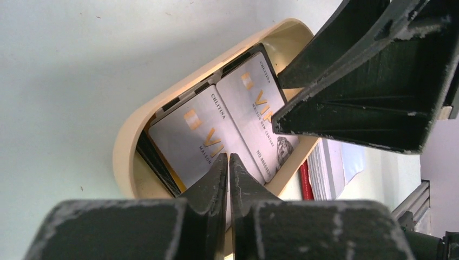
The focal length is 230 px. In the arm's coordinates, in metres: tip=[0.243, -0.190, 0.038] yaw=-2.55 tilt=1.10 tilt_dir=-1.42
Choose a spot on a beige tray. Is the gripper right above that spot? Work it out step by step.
Beige tray: at (286, 38)
Spot straight below the gripper: (199, 156)
Error right in the picture ≈ 0.059 m
Error up in the picture ≈ 0.095 m
Picture right, in the arm's axes = (cos(yaw), sin(yaw)) = (cos(-2.55), sin(-2.55)) = (-0.830, -0.558)
Picture up, in the arm's axes = (-sin(yaw), cos(yaw)) = (0.558, -0.830)
Move = error right × picture right + error up × picture up = 0.059 × (-0.830, -0.558) + 0.095 × (0.558, -0.830) = (0.004, -0.112) m
Goal = tip + move = (0.243, -0.190) + (0.004, -0.112) = (0.247, -0.302) m
Length of the move = √(0.004² + (-0.112)²) = 0.112 m
Lined up (within 0.02 m)? 0.112 ≥ 0.02, so no
